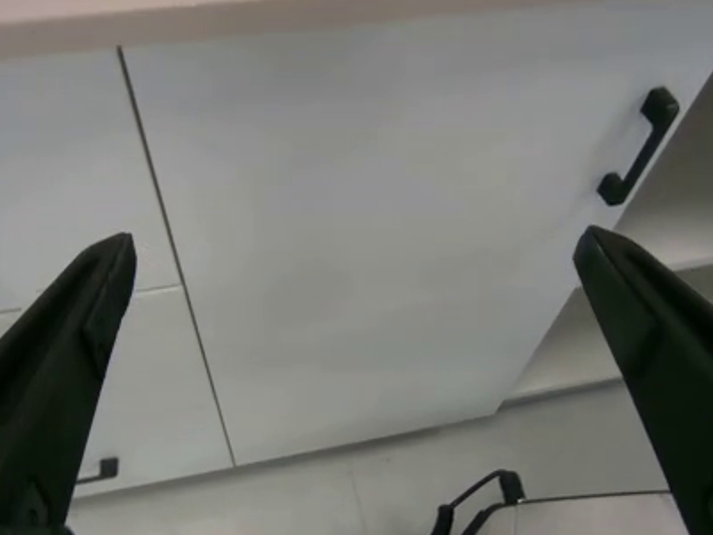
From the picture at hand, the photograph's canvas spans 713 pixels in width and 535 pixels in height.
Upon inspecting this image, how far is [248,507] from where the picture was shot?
0.86 meters

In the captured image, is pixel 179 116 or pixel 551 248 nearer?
pixel 179 116

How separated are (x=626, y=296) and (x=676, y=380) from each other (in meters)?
0.02

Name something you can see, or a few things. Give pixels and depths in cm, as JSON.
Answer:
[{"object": "white cabinet door", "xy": [357, 223], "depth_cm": 45.0}]

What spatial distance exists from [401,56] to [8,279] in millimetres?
313

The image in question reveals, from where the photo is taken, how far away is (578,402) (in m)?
1.01

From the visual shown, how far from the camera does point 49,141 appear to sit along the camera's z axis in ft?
1.07

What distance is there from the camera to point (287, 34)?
307 millimetres

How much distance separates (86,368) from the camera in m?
0.10

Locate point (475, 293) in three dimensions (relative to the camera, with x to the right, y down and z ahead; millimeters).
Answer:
(114, 26, 578)

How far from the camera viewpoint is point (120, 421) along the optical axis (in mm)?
611

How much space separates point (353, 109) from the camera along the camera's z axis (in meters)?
0.36

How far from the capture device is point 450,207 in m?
0.46

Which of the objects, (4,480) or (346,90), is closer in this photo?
(4,480)

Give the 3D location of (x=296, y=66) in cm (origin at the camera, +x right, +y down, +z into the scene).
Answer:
(-3.4, -11.1, 32.6)

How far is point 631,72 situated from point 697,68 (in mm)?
53

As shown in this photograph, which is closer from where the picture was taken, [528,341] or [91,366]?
[91,366]

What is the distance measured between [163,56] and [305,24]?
3.00 inches
